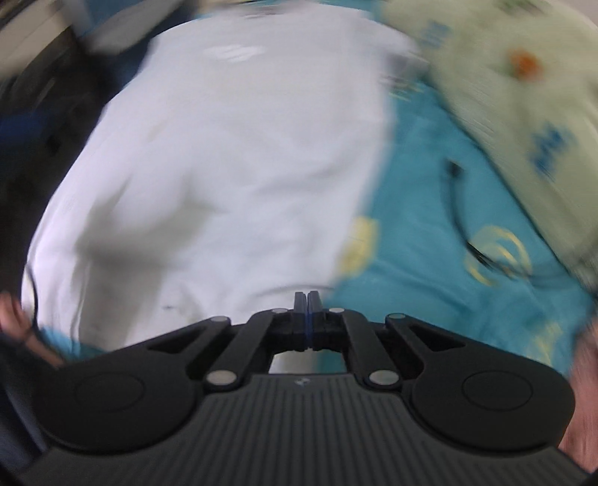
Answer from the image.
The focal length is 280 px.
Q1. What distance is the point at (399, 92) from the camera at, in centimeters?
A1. About 32.8 cm from the camera.

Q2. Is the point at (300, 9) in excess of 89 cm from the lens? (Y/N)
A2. N

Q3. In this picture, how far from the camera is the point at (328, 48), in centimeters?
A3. 35.1 cm from the camera.

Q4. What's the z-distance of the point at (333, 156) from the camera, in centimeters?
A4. Somewhere near 25.1 cm.

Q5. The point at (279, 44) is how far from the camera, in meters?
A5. 0.378 m, roughly.

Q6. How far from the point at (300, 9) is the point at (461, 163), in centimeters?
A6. About 43.4 cm, straight-line.

